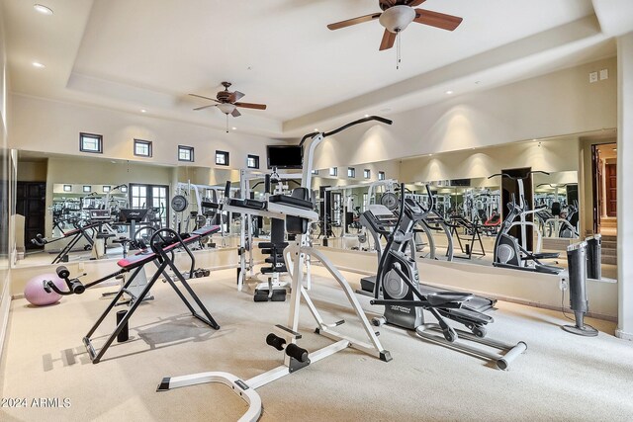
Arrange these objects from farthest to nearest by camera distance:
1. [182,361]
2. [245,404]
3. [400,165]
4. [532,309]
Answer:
[400,165], [532,309], [182,361], [245,404]

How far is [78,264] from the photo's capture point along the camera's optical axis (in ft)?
16.9

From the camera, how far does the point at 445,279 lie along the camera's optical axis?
195 inches

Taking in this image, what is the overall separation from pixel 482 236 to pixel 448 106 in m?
2.12

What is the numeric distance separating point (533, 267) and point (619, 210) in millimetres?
1344

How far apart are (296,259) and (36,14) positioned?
320 cm

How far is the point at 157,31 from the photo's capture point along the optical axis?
11.9 ft

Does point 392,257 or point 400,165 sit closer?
point 392,257

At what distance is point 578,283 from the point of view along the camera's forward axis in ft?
10.8

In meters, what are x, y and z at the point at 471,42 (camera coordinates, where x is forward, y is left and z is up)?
(3.90, -1.90, 2.07)

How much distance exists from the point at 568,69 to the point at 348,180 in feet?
12.7

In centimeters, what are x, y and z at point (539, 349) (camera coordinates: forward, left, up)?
(287, -201, -125)

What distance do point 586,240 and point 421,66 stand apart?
3.03 metres

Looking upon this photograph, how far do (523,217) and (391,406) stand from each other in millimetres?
3661

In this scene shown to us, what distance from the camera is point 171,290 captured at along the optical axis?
4.92 meters

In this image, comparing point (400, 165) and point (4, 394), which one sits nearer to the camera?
point (4, 394)

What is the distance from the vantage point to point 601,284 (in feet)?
12.0

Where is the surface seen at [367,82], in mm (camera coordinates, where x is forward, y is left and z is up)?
(5176, -827, 2088)

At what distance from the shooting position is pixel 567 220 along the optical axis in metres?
4.14

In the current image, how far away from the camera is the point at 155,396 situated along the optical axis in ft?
7.06

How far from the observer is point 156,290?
489cm

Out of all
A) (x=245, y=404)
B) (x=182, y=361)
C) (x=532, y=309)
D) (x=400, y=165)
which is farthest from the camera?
(x=400, y=165)

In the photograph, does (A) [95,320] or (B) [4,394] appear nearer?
(B) [4,394]
